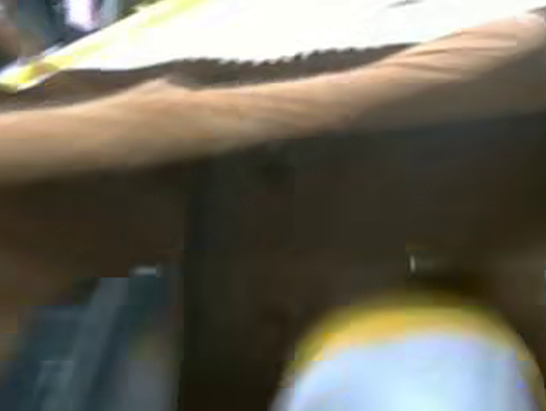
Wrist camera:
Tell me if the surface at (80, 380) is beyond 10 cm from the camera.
No.

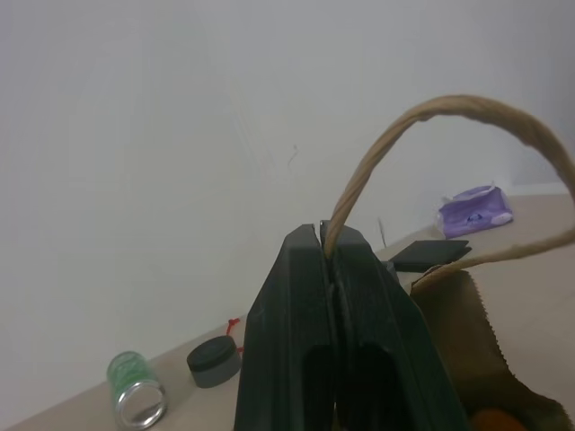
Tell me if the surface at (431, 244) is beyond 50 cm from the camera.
Yes.

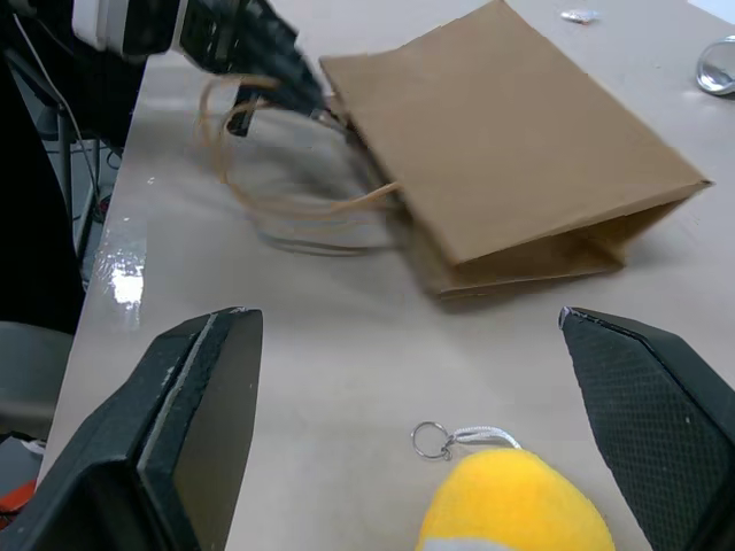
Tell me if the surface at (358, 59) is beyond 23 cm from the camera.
Yes.

